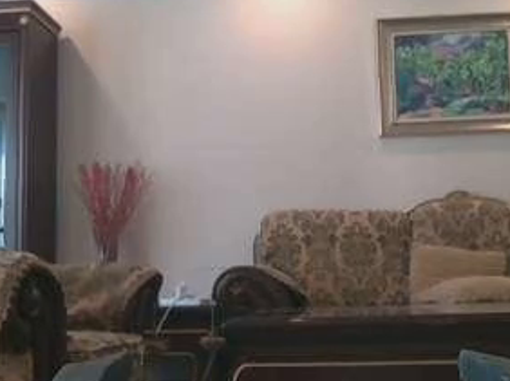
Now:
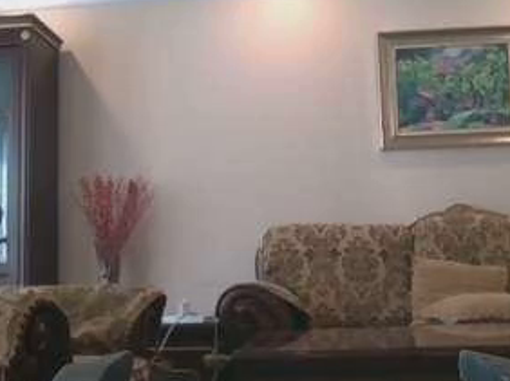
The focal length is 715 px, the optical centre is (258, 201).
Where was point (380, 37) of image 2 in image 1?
[379, 23]
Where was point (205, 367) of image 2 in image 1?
[202, 349]
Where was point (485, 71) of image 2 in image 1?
[484, 58]
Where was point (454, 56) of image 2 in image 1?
[453, 43]
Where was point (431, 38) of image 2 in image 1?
[430, 25]
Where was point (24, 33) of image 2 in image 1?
[22, 18]
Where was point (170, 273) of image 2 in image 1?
[168, 258]
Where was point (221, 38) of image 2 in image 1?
[220, 25]
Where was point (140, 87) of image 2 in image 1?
[138, 74]
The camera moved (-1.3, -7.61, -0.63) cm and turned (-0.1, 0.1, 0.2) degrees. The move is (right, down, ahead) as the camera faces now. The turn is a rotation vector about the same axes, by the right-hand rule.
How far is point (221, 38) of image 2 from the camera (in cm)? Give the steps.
Match in image 1: (220, 25)
Lens distortion: small
Corrected for the turn = (220, 25) rotated by (0.1, -0.1, -0.2) degrees = (218, 24)
Disparity in y = 24 - 38 = -14 px
Pixels from centre = 24 - 201 = -177 px
Depth = (focal length · move down - pixels from centre · move ahead) / disparity = (715 · (-7.61) - (-177) · (-0.63)) / (-14) = (-5441.15 - 111.51) / (-14) = -5552.66 / (-14) = 396.6 cm
